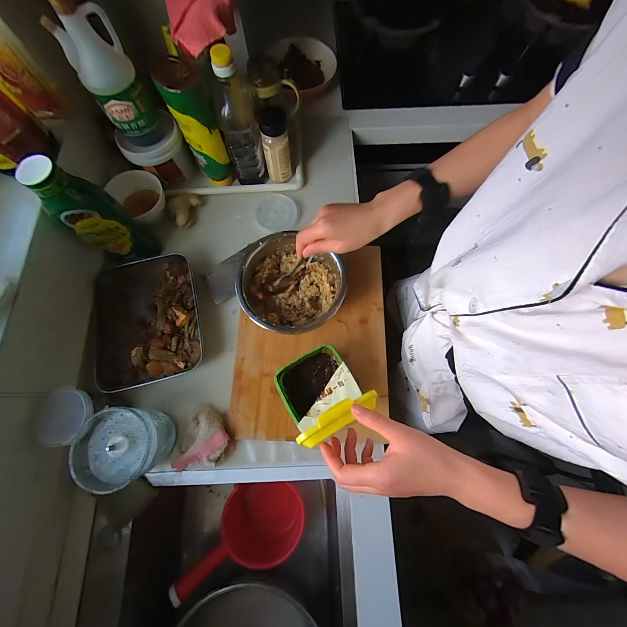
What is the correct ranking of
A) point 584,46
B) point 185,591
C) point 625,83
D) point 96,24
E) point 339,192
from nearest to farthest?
1. point 625,83
2. point 584,46
3. point 96,24
4. point 185,591
5. point 339,192

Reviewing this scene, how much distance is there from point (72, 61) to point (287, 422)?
697 mm

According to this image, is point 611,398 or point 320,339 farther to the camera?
point 320,339

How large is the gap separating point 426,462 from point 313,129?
30.30 inches

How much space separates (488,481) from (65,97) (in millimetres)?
878

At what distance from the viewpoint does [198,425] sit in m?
0.479

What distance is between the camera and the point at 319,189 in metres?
0.701

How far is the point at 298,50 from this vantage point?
78.0 cm

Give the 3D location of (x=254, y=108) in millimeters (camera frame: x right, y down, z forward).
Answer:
(-128, -443, 589)

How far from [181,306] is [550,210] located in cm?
57.6

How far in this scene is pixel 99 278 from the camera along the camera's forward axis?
22.55 inches

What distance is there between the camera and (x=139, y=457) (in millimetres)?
422

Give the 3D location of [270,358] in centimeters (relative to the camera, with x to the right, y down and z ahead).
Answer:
(-8.4, 8.8, 53.8)

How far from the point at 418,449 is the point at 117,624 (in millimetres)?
773

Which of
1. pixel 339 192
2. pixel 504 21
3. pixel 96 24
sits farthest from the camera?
pixel 504 21

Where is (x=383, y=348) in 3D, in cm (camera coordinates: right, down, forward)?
(14.0, 7.0, 54.4)

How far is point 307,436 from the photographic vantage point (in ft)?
1.025

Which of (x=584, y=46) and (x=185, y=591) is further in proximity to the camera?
(x=185, y=591)

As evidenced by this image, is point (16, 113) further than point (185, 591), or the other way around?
point (185, 591)

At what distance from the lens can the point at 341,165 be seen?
0.741m

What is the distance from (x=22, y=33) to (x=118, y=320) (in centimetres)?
47.7

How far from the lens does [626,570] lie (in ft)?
0.731

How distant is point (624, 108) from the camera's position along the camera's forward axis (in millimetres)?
166
